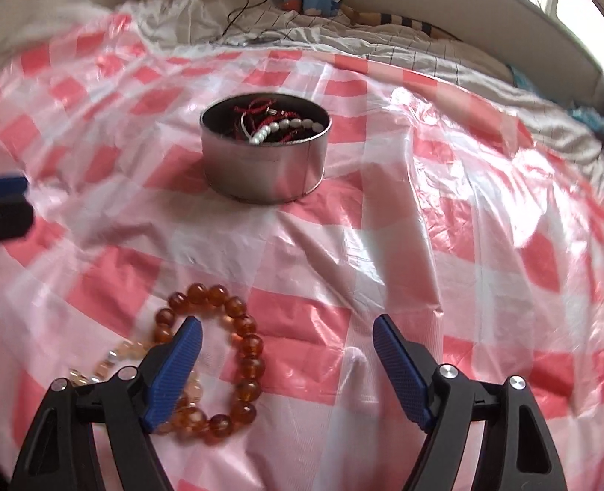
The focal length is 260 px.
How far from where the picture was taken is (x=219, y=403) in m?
0.100

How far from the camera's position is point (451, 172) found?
0.686ft

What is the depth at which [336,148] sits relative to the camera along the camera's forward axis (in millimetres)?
228

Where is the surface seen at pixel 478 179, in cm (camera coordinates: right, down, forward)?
(17.2, -6.5, 20.9)

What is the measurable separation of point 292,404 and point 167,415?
0.054 m

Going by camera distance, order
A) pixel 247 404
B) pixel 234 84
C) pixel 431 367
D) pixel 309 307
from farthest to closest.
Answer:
1. pixel 234 84
2. pixel 309 307
3. pixel 247 404
4. pixel 431 367

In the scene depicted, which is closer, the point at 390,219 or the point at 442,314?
the point at 442,314

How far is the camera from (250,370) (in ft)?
0.359

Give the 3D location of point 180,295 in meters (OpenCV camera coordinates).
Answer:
(-0.065, 0.026, 0.129)

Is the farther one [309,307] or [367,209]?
[367,209]

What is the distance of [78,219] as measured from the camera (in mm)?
158

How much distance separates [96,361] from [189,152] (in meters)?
0.180

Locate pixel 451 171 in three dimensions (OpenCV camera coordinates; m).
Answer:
(0.140, -0.069, 0.210)

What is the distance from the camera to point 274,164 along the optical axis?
0.159 metres

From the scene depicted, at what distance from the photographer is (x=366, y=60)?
0.347m

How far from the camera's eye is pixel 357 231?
164mm

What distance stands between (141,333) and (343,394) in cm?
10.8

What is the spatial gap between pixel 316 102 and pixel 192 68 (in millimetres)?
229

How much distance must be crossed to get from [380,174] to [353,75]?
255mm

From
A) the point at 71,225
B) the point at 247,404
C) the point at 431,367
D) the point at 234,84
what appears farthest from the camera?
the point at 234,84

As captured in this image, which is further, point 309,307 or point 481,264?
point 481,264

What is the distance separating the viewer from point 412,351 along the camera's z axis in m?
0.081

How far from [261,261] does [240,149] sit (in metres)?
0.069
